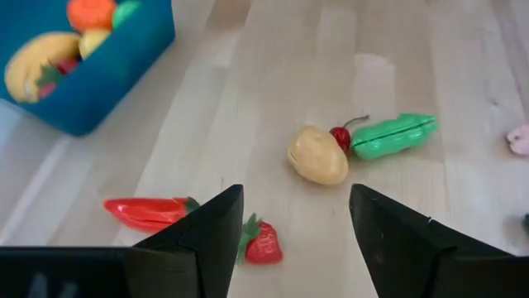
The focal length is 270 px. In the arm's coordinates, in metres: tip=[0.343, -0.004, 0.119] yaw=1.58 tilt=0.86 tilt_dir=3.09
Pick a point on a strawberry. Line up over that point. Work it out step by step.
Strawberry: pixel (264, 243)
Going straight down, the gripper lands at: (272, 244)
Error right in the image ≈ -0.006 m
Error up in the image ≈ 0.000 m
Image right, in the arm's axes = (cos(yaw), sin(yaw)) = (cos(1.58), sin(1.58)) = (-0.009, 1.000)
Image up, in the arm's axes = (-sin(yaw), cos(yaw)) = (-1.000, -0.009)
Move = error right × image right + error up × image up = -0.006 × (-0.009, 1.000) + 0.000 × (-1.000, -0.009) = (0.000, -0.006) m
Target = tip + move = (0.343, -0.004) + (0.000, -0.006) = (0.343, -0.010) m
Distance to move = √(0.000² + (-0.006)²) = 0.006 m
Lined up before moving (within 0.02 m)? 0.006 < 0.02, so yes
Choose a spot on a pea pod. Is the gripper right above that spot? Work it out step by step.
Pea pod: pixel (393, 136)
Going straight down, the gripper lands at: (272, 244)
Error right in the image ≈ 0.110 m
Error up in the image ≈ 0.092 m
Image right, in the arm's axes = (cos(yaw), sin(yaw)) = (cos(1.58), sin(1.58)) = (-0.009, 1.000)
Image up, in the arm's axes = (-sin(yaw), cos(yaw)) = (-1.000, -0.009)
Move = error right × image right + error up × image up = 0.110 × (-0.009, 1.000) + 0.092 × (-1.000, -0.009) = (-0.093, 0.109) m
Target = tip + move = (0.343, -0.004) + (-0.093, 0.109) = (0.250, 0.105) m
Distance to move = √((-0.093)² + 0.109²) = 0.143 m
Lined up (within 0.02 m)? 0.143 ≥ 0.02, so no
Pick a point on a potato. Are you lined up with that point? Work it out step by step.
Potato: pixel (318, 155)
Going straight down, the gripper lands at: (272, 244)
Error right in the image ≈ 0.039 m
Error up in the image ≈ 0.069 m
Image right, in the arm's axes = (cos(yaw), sin(yaw)) = (cos(1.58), sin(1.58)) = (-0.009, 1.000)
Image up, in the arm's axes = (-sin(yaw), cos(yaw)) = (-1.000, -0.009)
Move = error right × image right + error up × image up = 0.039 × (-0.009, 1.000) + 0.069 × (-1.000, -0.009) = (-0.069, 0.038) m
Target = tip + move = (0.343, -0.004) + (-0.069, 0.038) = (0.274, 0.034) m
Distance to move = √((-0.069)² + 0.038²) = 0.079 m
Lined up (within 0.02 m)? 0.079 ≥ 0.02, so no
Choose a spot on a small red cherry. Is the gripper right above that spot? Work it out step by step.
Small red cherry: pixel (340, 136)
Going straight down, the gripper lands at: (272, 244)
Error right in the image ≈ 0.065 m
Error up in the image ≈ 0.096 m
Image right, in the arm's axes = (cos(yaw), sin(yaw)) = (cos(1.58), sin(1.58)) = (-0.009, 1.000)
Image up, in the arm's axes = (-sin(yaw), cos(yaw)) = (-1.000, -0.009)
Move = error right × image right + error up × image up = 0.065 × (-0.009, 1.000) + 0.096 × (-1.000, -0.009) = (-0.097, 0.064) m
Target = tip + move = (0.343, -0.004) + (-0.097, 0.064) = (0.246, 0.060) m
Distance to move = √((-0.097)² + 0.064²) = 0.116 m
Lined up (within 0.02 m)? 0.116 ≥ 0.02, so no
